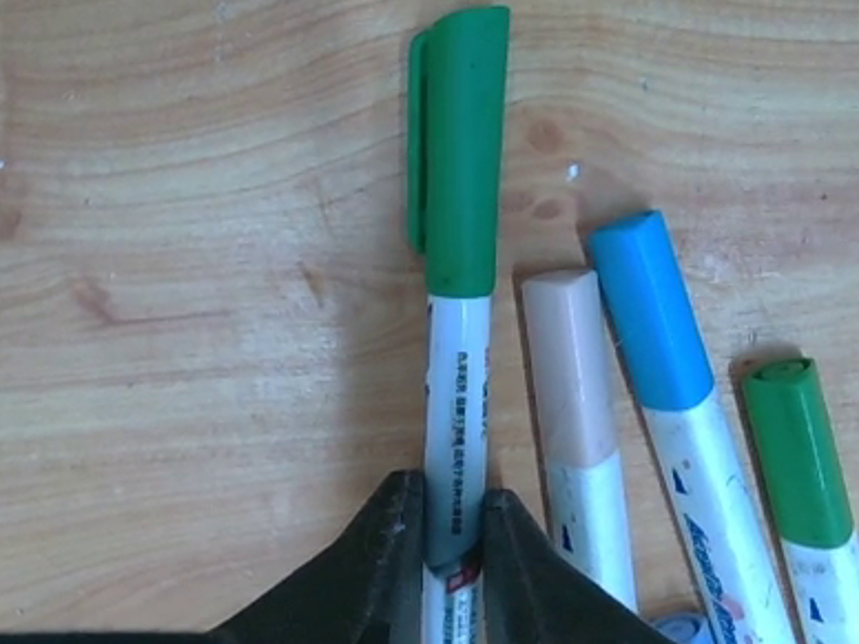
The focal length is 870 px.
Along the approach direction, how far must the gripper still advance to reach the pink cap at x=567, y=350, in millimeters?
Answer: 13 mm
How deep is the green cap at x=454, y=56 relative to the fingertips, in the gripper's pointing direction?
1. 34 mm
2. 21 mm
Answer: 1
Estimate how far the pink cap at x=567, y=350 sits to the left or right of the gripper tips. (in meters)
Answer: 0.018 m to the right
